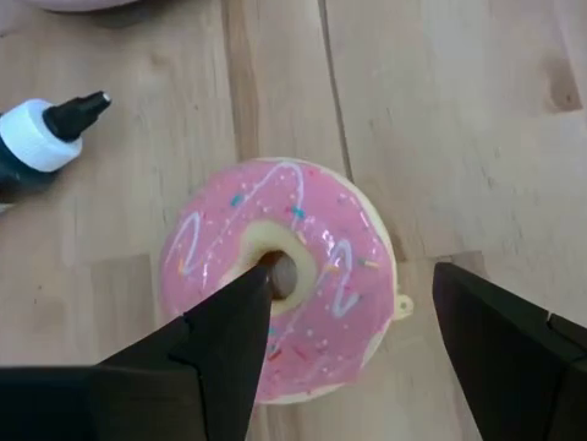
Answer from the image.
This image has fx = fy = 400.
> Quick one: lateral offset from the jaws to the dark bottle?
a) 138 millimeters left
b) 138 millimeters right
a
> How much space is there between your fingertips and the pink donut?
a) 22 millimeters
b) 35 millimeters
b
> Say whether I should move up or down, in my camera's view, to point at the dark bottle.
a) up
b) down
a
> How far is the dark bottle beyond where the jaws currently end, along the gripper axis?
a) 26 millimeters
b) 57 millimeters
b
